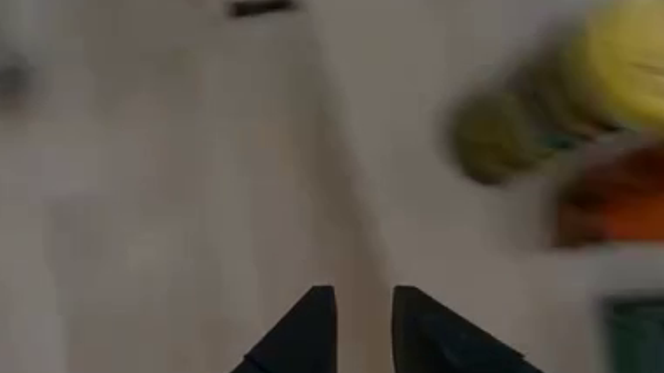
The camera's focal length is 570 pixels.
Looking at the point at (372, 2) and the point at (243, 63), what sits nearer the lens is the point at (372, 2).
Looking at the point at (363, 182) and the point at (101, 272), what sits nearer the lens is the point at (363, 182).
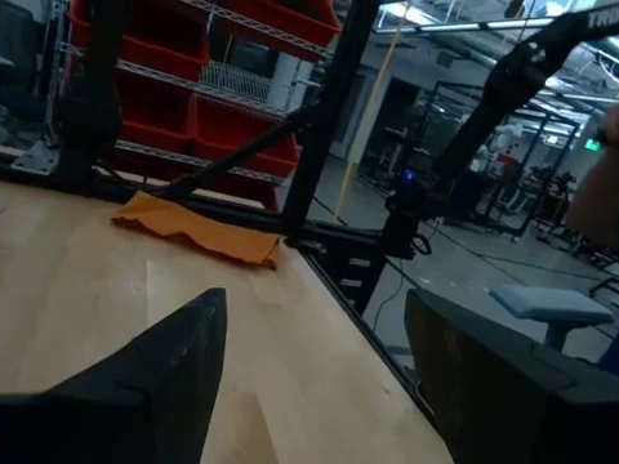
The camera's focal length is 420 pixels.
Looking at the point at (30, 391) and the point at (463, 40), what sits nearer the lens is the point at (30, 391).
Looking at the point at (440, 101) and the point at (378, 358), what sits nearer the lens is the point at (378, 358).
